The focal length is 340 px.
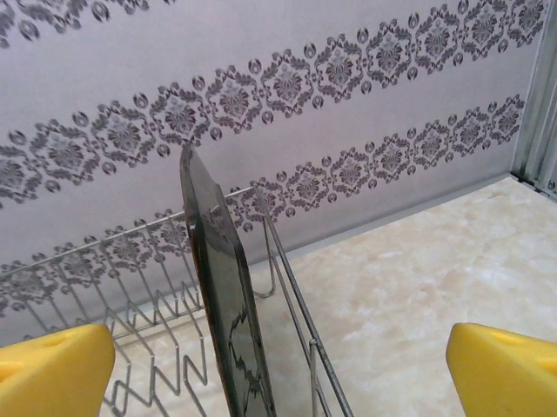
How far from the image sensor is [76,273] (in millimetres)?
416

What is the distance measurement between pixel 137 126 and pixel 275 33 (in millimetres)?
167

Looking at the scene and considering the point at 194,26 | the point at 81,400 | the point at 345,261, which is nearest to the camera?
the point at 81,400

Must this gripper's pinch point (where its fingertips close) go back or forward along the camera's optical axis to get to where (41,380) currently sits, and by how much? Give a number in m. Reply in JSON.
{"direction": "back", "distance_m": 0.030}

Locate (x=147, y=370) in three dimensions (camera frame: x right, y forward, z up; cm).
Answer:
(-14.0, 36.2, -16.9)

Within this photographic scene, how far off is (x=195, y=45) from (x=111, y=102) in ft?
0.320

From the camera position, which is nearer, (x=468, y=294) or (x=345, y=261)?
(x=468, y=294)

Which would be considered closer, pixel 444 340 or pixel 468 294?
pixel 444 340

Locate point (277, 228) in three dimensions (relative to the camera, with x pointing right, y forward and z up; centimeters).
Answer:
(-0.2, 46.4, -2.3)

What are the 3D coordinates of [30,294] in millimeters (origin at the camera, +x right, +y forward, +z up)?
(-303, 413, -101)

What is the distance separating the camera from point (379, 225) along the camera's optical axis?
47.6 centimetres

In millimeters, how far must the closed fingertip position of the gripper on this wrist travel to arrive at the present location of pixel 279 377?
262

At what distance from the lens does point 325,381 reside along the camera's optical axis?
31.3cm

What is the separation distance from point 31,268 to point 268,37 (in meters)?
0.371

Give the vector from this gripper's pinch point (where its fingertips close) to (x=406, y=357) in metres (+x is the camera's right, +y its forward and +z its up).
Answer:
(0.118, 0.222, -0.100)

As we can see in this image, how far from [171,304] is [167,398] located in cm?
12.4

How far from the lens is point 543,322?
31.4 cm

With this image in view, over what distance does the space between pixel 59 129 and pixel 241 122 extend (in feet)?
0.585

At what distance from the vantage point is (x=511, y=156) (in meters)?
0.510

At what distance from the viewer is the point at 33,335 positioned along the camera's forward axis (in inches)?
17.46

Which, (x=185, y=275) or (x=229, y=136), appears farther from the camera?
(x=185, y=275)

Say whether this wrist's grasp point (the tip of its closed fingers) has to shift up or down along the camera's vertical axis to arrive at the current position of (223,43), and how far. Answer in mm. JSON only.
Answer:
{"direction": "up", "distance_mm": 198}

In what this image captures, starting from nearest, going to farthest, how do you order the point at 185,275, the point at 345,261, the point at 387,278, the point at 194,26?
1. the point at 194,26
2. the point at 387,278
3. the point at 345,261
4. the point at 185,275

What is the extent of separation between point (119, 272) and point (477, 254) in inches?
17.03

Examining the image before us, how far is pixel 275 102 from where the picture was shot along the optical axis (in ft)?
1.222

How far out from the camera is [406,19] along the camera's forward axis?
1.185 ft

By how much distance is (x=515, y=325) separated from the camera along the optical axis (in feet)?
1.040
